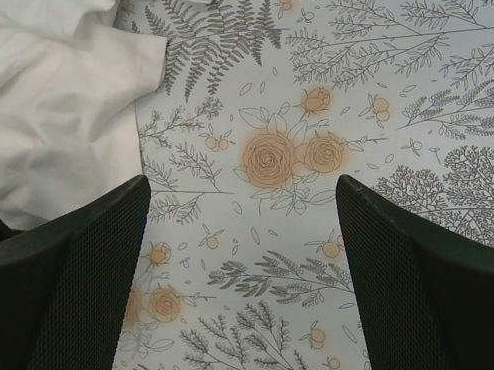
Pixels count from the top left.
Sideways adjustment for the cloth near 35,137 (centimetres)? Just the number. Use signs: + is right.
Answer:
-16.6
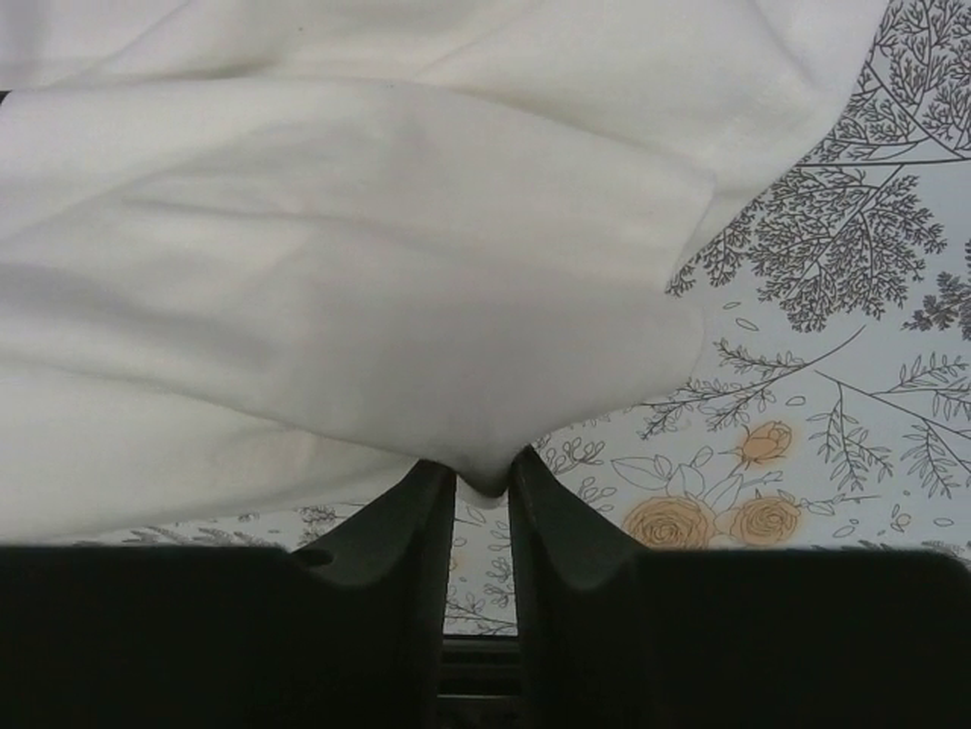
Sideways adjustment for the cloth near 328,243 (centimetres)? Just the number. Use signs: + is right.
Answer:
-4.4
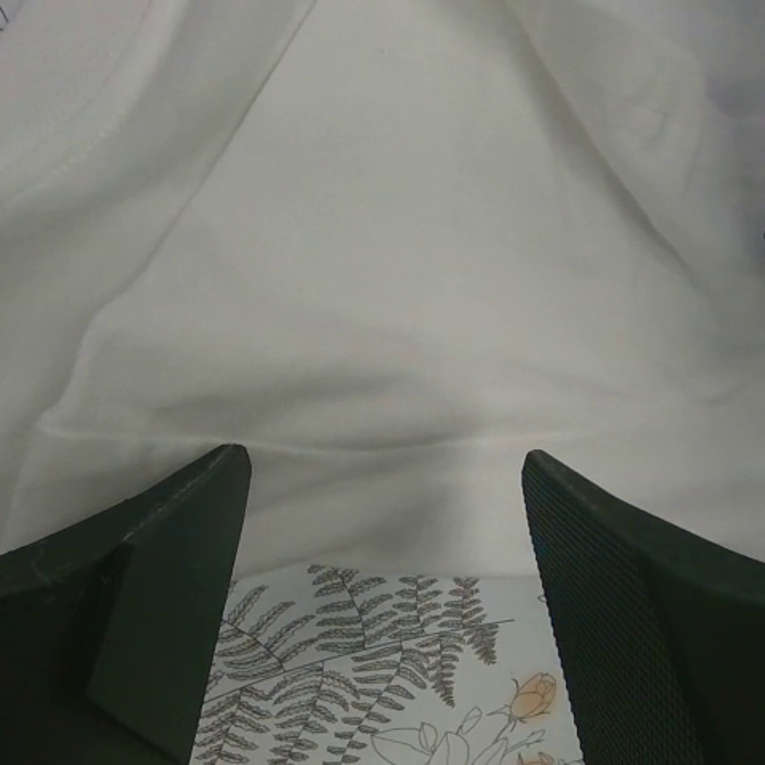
Sideways adjustment for the cloth near 467,247 (centimetres)? Just the number. Use signs: + is right.
Answer:
2.4
